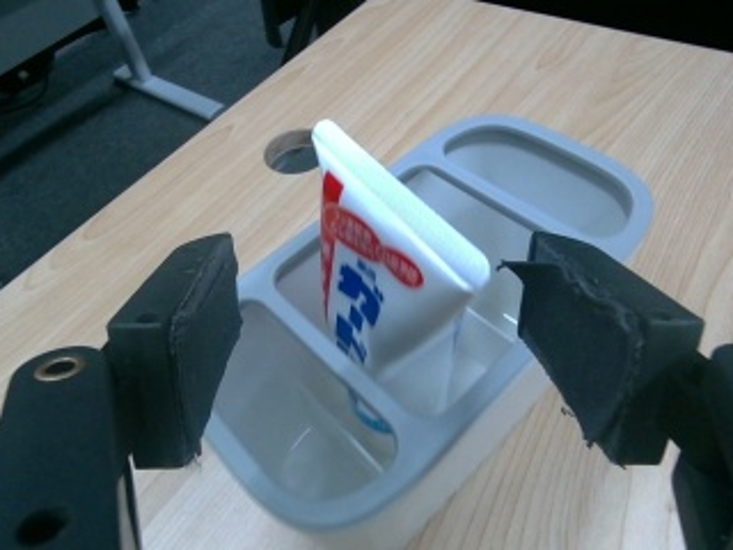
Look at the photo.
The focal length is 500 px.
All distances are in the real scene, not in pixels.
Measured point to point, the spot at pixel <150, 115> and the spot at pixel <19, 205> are 44.4 centimetres apart.
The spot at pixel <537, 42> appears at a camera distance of 41.6 centimetres.
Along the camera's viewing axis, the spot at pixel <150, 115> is 147.3 centimetres out.
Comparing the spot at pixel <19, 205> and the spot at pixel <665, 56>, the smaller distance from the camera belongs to the spot at pixel <665, 56>.
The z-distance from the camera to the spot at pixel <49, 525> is 4.8 centimetres.
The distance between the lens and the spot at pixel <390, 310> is 12.9 centimetres.
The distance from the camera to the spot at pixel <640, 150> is 33.3 centimetres.
